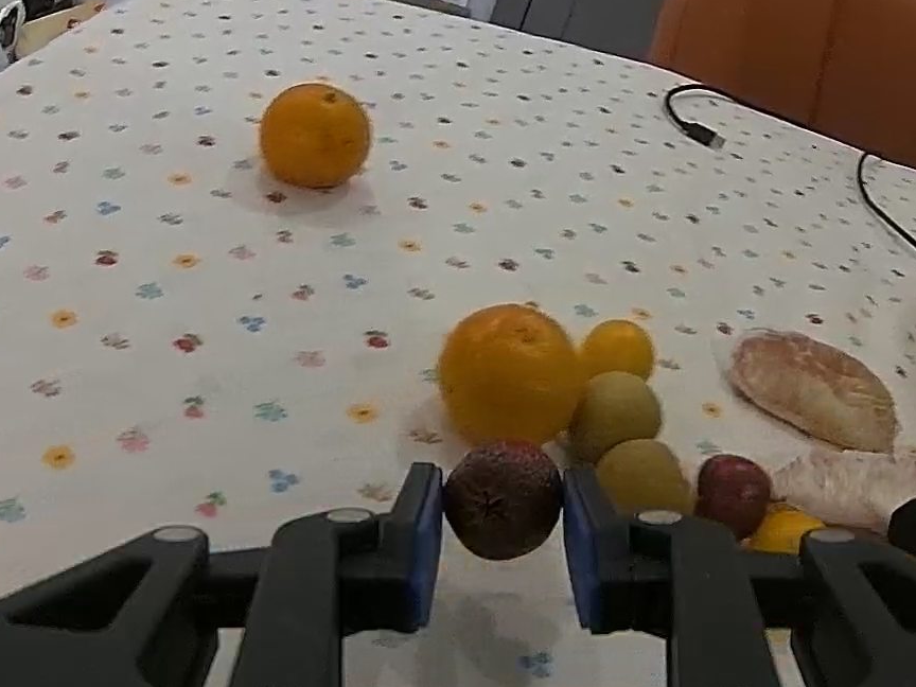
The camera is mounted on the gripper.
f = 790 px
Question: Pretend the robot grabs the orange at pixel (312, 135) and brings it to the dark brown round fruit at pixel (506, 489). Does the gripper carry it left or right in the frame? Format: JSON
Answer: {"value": "right"}

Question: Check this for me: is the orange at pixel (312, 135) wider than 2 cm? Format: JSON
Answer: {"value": true}

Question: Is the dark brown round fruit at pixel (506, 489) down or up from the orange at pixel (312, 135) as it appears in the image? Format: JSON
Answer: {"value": "down"}

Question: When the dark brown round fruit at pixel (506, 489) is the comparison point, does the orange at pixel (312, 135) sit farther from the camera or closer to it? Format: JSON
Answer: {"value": "farther"}

